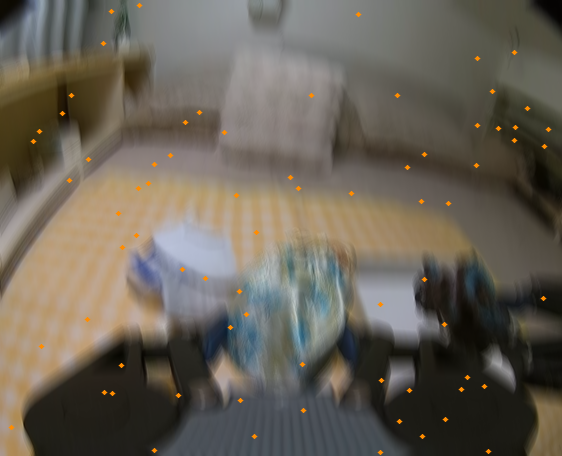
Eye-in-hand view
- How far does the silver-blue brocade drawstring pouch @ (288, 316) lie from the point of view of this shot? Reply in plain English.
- Around 0.121 m.
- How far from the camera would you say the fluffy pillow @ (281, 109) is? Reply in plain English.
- 0.657 m, roughly.
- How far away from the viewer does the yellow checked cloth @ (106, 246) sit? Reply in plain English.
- I'd estimate 0.367 m.
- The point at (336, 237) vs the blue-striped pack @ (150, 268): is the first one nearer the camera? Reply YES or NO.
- NO.
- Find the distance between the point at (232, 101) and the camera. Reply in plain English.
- I'd estimate 0.666 m.
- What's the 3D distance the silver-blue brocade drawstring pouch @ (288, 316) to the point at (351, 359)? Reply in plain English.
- Close to 0.037 m.
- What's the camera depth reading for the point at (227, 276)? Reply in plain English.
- Around 0.349 m.
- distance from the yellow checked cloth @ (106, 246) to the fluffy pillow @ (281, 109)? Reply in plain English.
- ~0.575 m
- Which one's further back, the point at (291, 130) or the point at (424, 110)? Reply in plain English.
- The point at (424, 110) lies farther out.
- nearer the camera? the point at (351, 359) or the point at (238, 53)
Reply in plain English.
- Pretty sure it's the point at (351, 359).
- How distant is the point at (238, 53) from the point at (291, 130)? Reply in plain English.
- That's roughly 0.344 m.
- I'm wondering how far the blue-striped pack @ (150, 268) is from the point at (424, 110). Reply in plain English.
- Roughly 1.416 m.
